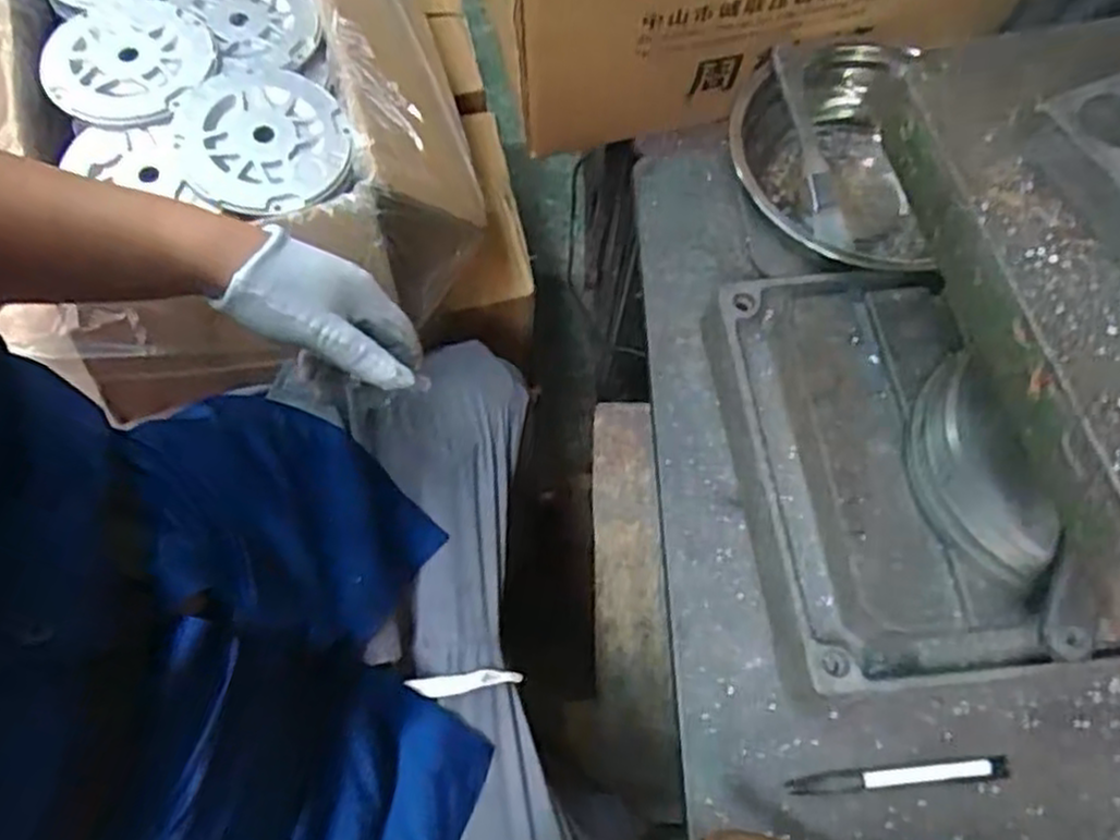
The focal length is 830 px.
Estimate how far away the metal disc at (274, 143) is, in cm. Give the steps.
Edges: (175, 143), (352, 143)
Actual size ≈ 14.2 cm
Apparent size = 352 − 175 = 177 px
Distance = focal length × actual size / apparent size = 830 × 14.2 / 177 = 66.6 cm
